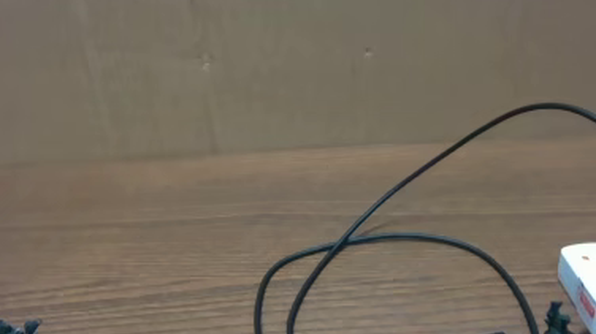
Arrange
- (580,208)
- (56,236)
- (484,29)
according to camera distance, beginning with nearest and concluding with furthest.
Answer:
(580,208)
(56,236)
(484,29)

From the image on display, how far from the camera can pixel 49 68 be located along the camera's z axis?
0.634 metres

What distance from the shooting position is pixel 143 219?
0.523 m

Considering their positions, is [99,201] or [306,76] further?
[306,76]

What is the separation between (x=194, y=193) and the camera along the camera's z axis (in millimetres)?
564

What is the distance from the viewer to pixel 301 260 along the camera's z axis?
0.434 meters

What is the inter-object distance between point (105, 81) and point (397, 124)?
364 millimetres

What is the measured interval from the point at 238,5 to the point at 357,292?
0.355m

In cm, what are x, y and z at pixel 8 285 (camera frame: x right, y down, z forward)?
(-25.3, 10.4, 44.2)

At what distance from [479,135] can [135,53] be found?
0.424 m

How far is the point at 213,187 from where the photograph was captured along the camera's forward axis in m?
0.575

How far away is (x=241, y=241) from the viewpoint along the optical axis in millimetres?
469

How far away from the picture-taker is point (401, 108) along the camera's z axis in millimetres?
613

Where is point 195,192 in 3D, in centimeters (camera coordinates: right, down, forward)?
(-11.3, 2.8, 56.8)

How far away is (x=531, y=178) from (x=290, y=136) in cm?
27.7

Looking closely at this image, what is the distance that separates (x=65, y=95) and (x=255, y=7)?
0.894ft

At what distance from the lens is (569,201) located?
47.6cm

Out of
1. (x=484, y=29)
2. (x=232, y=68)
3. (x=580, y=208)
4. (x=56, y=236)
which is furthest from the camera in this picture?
(x=232, y=68)

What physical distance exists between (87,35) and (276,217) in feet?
1.085

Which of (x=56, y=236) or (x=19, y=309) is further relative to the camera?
(x=56, y=236)

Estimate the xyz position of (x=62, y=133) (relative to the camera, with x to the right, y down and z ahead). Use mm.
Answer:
(-311, -44, 670)

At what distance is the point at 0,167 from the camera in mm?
695
